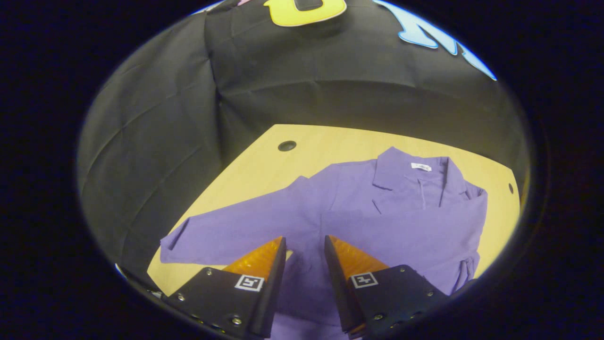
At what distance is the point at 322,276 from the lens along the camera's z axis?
0.522ft

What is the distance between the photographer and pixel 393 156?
0.290m

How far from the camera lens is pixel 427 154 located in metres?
0.313

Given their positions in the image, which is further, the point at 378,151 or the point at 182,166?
the point at 182,166

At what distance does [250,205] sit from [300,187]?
0.106 metres

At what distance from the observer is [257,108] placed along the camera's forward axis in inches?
23.42

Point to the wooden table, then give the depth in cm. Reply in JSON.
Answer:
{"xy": [264, 165], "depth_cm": 37.0}

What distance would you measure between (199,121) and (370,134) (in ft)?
2.615

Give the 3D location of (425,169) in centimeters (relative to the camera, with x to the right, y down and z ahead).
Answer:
(27.5, -1.0, 25.8)

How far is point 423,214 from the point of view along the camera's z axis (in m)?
0.182

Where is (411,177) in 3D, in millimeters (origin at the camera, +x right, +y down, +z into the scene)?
(224, 9, 257)

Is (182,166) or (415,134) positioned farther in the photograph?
(182,166)

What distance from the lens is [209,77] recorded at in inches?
20.84

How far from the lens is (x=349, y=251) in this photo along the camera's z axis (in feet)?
0.350

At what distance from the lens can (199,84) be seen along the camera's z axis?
51.0cm

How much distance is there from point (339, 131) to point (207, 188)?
1.425ft

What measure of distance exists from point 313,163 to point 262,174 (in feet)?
0.401

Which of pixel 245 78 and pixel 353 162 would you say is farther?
pixel 245 78
